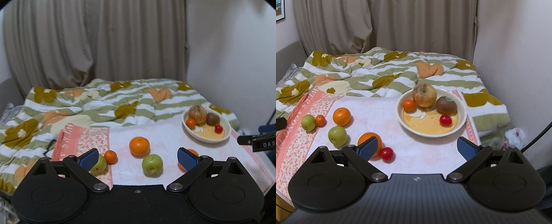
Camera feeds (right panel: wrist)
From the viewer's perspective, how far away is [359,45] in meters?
1.273

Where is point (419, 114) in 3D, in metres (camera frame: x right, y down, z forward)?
(0.016, 0.007, 0.390)

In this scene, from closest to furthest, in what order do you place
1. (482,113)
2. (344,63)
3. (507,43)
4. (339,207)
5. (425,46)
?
(339,207) < (482,113) < (507,43) < (344,63) < (425,46)

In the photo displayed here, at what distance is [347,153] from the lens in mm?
78

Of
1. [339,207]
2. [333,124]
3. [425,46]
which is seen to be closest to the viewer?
[339,207]

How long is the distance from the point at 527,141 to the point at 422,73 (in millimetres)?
834

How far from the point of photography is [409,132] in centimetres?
34.9

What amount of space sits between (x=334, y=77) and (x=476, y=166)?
1.110 meters

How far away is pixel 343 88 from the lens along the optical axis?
0.793 metres

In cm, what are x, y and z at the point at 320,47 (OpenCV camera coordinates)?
(-119.4, -79.9, 119.7)

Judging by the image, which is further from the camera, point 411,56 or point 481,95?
point 411,56

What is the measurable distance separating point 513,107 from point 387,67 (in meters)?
0.983

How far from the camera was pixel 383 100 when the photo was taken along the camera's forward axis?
0.447 metres

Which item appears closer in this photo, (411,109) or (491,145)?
(411,109)

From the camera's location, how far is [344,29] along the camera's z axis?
108.4 centimetres

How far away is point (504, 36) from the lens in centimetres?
66.8

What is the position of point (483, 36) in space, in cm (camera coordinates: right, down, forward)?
(65.4, -71.1, 96.5)

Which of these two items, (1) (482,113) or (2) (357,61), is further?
(2) (357,61)

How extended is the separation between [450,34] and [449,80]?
0.770m

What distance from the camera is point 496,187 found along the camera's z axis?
4.3 centimetres

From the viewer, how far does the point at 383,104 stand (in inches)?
16.99

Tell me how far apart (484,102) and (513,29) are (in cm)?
59.3

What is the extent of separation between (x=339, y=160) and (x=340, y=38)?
1.560 m
